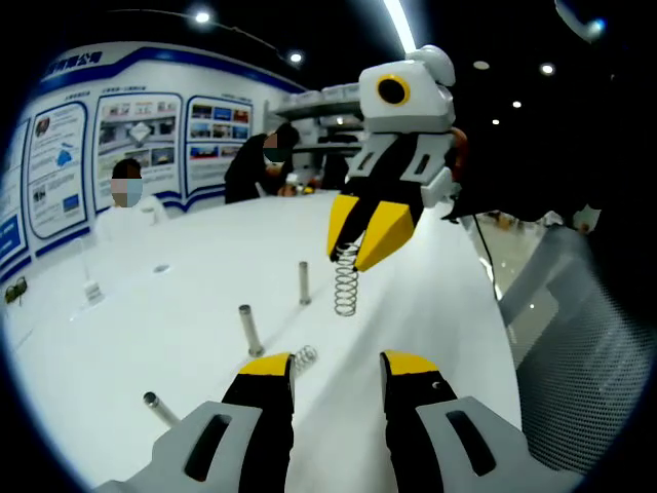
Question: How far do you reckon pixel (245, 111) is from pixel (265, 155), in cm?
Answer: 146.5

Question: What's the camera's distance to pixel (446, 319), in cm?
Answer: 24.7

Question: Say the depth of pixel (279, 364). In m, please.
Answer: 0.091

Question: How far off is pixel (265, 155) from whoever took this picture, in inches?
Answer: 51.4

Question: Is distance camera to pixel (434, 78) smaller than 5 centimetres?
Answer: no

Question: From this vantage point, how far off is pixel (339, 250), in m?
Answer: 0.142

